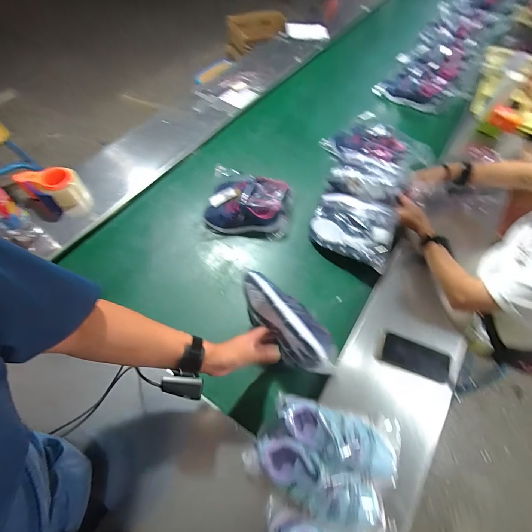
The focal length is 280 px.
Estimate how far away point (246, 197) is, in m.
0.819
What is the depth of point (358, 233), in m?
0.769
